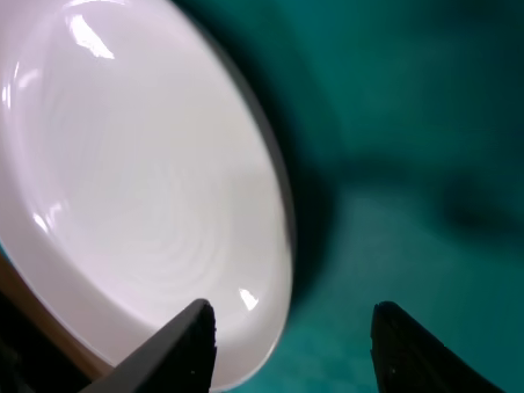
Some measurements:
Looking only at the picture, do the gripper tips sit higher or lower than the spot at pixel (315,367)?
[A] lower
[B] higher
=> [B]
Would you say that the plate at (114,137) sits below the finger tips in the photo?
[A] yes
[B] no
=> [B]
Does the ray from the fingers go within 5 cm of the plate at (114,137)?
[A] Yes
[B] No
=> [B]
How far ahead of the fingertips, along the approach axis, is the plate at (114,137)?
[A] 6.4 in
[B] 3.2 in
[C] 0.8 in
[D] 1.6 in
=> [B]
